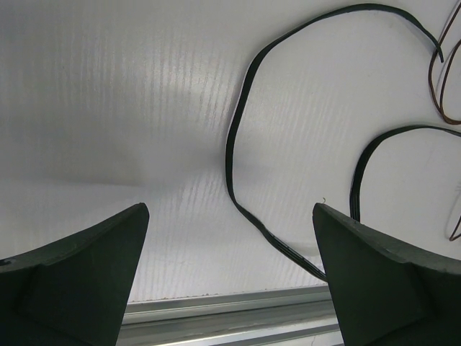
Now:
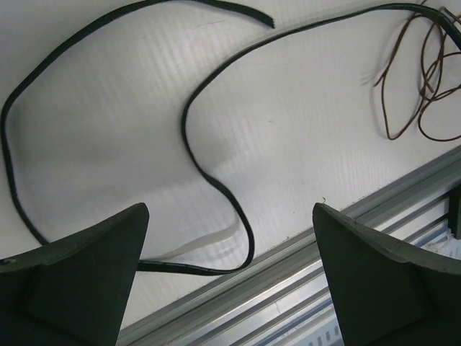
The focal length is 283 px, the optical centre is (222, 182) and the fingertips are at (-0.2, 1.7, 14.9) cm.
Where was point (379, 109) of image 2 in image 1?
[454, 214]
